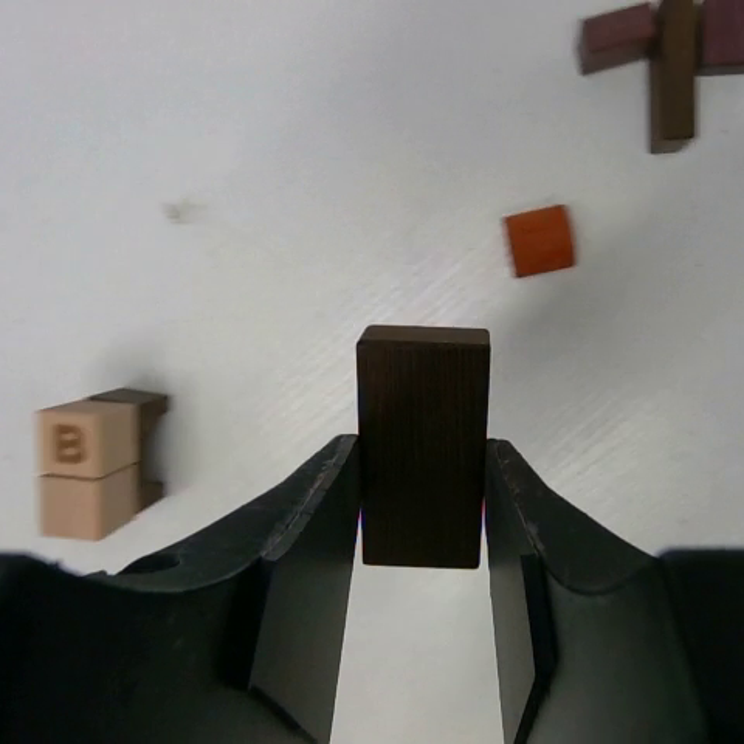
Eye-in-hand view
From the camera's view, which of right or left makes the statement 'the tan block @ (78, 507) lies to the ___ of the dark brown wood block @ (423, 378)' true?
Left
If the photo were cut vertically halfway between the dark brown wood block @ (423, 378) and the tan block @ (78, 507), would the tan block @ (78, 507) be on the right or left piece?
Left
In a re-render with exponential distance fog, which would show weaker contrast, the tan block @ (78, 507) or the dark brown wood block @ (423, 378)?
The tan block
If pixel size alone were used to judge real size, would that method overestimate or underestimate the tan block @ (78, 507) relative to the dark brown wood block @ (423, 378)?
Underestimate
